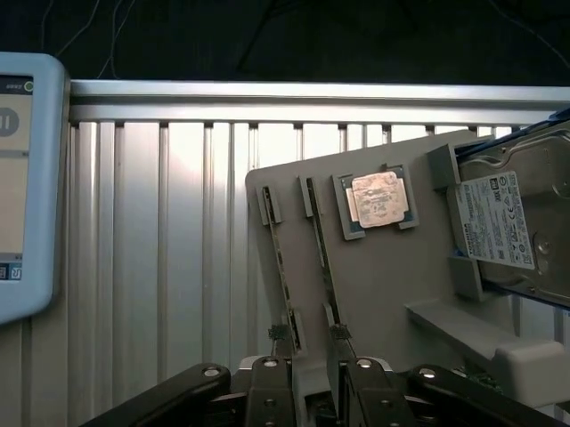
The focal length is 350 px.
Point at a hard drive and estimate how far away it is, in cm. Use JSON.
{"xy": [517, 222], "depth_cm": 21.7}
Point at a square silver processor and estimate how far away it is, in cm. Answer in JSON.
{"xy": [378, 198], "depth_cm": 29.2}
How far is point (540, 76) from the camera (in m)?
1.172
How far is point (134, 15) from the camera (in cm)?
115.1
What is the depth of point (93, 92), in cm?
30.8
